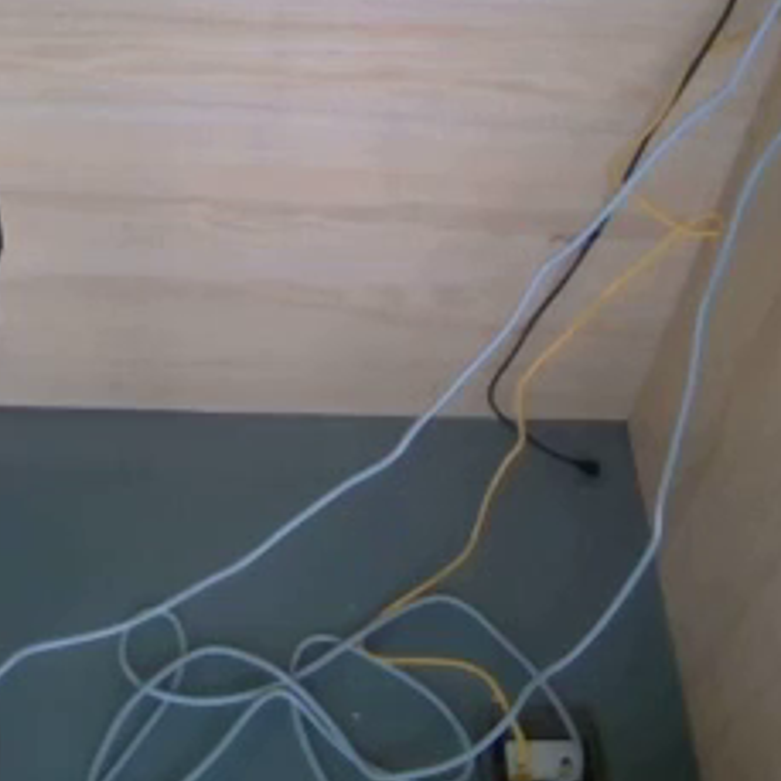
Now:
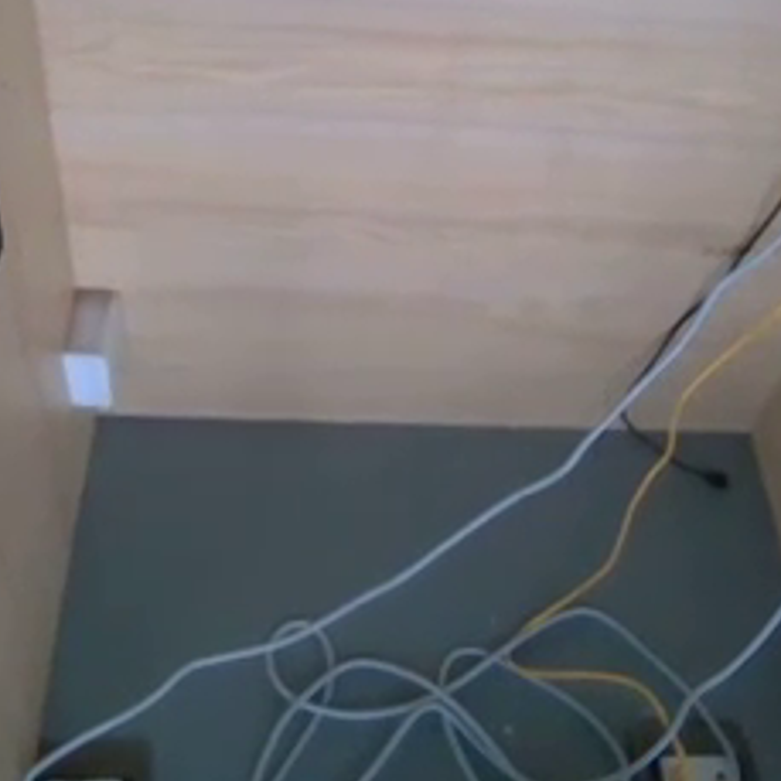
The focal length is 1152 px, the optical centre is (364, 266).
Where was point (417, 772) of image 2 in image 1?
[260, 758]
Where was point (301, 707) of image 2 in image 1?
[148, 694]
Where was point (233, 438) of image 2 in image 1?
[104, 426]
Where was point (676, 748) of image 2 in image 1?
[516, 732]
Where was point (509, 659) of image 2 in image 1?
[362, 646]
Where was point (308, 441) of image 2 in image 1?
[179, 429]
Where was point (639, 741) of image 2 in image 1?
[483, 726]
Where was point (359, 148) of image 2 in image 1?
[193, 134]
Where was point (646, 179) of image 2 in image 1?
[482, 164]
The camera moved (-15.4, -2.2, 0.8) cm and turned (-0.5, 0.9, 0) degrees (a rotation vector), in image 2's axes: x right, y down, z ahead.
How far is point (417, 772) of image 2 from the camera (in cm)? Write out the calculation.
Same point in image 1: (260, 758)
Lens distortion: small
Corrected for the turn = (260, 758) rotated by (0.5, -0.9, 0) degrees = (242, 747)
Disparity in x = 242 - 417 = -175 px
Pixels from centre = 242 - 364 = -122 px
Depth = (focal length * move right - pixels from centre * move ahead) / disparity = (1152 * (-15.4) - (-122) * 0.8) / (-175) = (-17740.8 - (-97.6)) / (-175) = -17643.2 / (-175) = 100.8 cm
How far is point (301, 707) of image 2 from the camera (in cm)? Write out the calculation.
Same point in image 1: (148, 694)
Lens distortion: small
Corrected for the turn = (148, 694) rotated by (0.5, -0.9, 0) degrees = (130, 684)
Disparity in x = 130 - 301 = -171 px
Pixels from centre = 130 - 364 = -234 px
Depth = (focal length * move right - pixels from centre * move ahead) / disparity = (1152 * (-15.4) - (-234) * 0.8) / (-171) = (-17740.8 - (-187.2)) / (-171) = -17553.6 / (-171) = 102.7 cm
